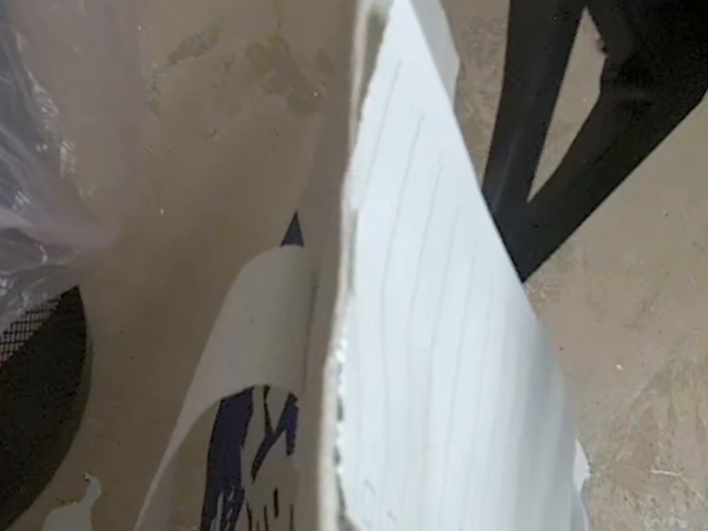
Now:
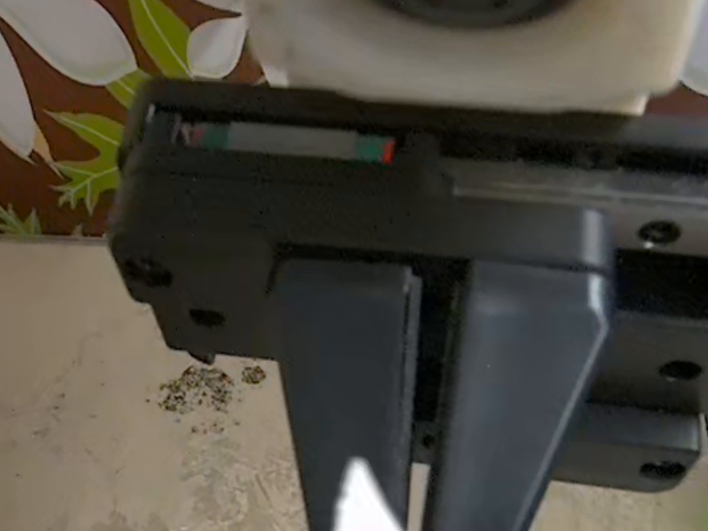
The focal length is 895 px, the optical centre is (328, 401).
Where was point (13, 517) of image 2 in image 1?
[158, 11]
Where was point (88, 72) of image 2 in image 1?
out of view
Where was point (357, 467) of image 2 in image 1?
moved
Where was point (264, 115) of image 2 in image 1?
moved
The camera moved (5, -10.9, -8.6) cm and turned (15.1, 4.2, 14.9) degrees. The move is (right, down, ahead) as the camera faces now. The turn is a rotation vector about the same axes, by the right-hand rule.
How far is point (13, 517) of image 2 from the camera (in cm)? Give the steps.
In image 1: (158, 11)
Lens distortion: small, but non-square pixels can throw off triangulation
Depth ≈ 61.4 cm
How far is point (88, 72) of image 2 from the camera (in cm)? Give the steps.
In image 1: out of view, so can't triangulate
Depth ≈ 75.7 cm
